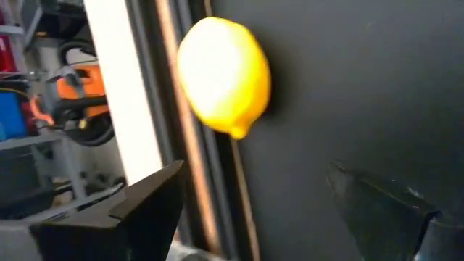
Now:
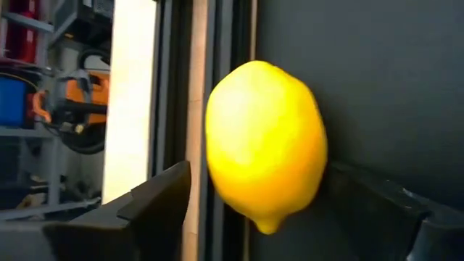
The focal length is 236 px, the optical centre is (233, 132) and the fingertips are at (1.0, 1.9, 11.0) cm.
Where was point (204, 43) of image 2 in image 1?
[168, 12]
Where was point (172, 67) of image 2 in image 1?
[149, 39]
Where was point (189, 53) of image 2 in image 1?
[159, 25]
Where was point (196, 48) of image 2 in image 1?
[163, 19]
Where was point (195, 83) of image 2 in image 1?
[170, 49]
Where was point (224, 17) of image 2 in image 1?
out of view
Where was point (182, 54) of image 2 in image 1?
[154, 26]
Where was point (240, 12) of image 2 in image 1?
out of view
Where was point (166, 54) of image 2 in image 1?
[142, 29]
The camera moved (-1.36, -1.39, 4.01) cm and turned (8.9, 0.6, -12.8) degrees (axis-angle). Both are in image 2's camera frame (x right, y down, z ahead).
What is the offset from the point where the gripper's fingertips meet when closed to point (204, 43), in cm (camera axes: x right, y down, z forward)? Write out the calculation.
Same point in image 1: (168, 12)
Lens distortion: small
Corrected for the turn = (168, 12) rotated by (-8.9, -0.6, 12.8) degrees = (192, 44)
Shift in x = 192 - 204 = -12 px
Pixels from centre = 192 - 233 = -41 px
Depth = (focal length * move right - pixels from centre * move ahead) / shift = (236 * (-1.36) - (-41) * 4.01) / (-12) = (-320.96 - (-164.41)) / (-12) = -156.55 / (-12) = 13.0 cm
Right of the camera = (x - centre x) * depth / focal length = (204 - 233) * 13.0 / 236 = -1.6 cm
Down from the camera = (y - centre y) * depth / focal length = (43 - 132) * 13.0 / 236 = -4.9 cm
From the fingertips = (right, down, depth) - fingertips = (-1.6, -4.9, 13.0) - (1.0, 1.9, 11.0) = (-2.6, -6.8, 2.0) cm
Between the fingers? no
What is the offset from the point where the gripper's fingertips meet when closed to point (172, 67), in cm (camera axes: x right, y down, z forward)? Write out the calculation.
Same point in image 1: (149, 39)
Lens distortion: small
Corrected for the turn = (149, 39) rotated by (-8.9, -0.6, 12.8) degrees = (168, 63)
Shift in x = 168 - 172 = -4 px, too small to triangulate
Depth by eye ~ 15.3 cm
Right of the camera = (x - centre x) * depth / focal length = (172 - 233) * 15.3 / 236 = -4.0 cm
Down from the camera = (y - centre y) * depth / focal length = (67 - 132) * 15.3 / 236 = -4.2 cm
From the fingertips = (right, down, depth) - fingertips = (-4.0, -4.2, 15.3) - (1.0, 1.9, 11.0) = (-5.0, -6.1, 4.3) cm
Between the fingers? no
